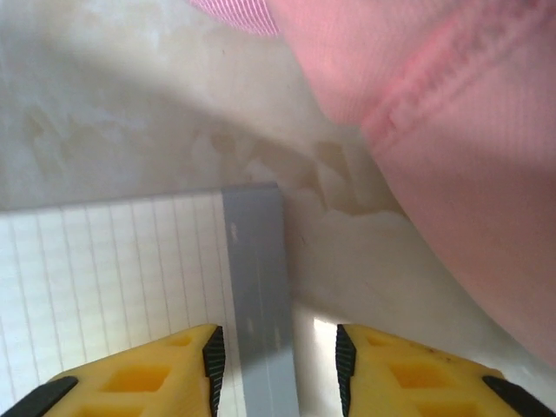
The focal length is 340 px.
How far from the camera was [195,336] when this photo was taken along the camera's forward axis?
8.1 centimetres

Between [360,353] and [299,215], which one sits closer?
[360,353]

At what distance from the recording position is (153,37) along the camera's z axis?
11.9cm

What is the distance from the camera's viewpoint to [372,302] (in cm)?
10.4

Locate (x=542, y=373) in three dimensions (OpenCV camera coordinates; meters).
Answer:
(0.070, 0.043, 0.090)

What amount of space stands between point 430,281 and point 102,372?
0.276 feet

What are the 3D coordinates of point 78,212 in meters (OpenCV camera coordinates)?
(-0.048, 0.000, 0.082)

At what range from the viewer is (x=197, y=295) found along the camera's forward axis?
0.09 meters

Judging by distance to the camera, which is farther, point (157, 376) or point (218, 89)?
point (218, 89)

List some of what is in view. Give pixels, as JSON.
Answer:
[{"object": "bag", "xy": [451, 130]}]

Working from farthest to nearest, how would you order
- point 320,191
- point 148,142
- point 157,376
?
1. point 148,142
2. point 320,191
3. point 157,376

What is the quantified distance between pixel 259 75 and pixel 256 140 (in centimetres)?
2.0

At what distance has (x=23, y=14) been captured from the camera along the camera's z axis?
0.14 metres

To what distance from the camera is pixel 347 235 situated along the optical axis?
0.341ft

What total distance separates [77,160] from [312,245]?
0.347ft

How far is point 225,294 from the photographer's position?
0.09m

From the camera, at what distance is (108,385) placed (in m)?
0.06
